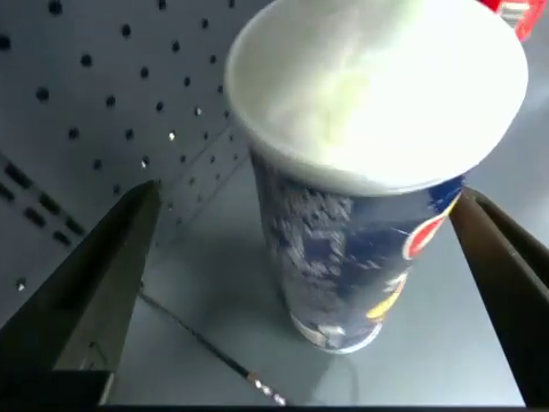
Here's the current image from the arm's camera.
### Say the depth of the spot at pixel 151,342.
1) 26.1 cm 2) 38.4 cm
1

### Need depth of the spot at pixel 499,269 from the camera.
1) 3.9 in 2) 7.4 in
1

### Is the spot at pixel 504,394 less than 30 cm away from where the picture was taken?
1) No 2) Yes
2

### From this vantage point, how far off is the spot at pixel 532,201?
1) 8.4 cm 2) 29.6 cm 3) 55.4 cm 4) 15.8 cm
2

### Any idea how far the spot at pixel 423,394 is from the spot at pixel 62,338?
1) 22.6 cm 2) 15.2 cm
1

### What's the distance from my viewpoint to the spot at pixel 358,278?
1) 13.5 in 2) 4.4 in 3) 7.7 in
2

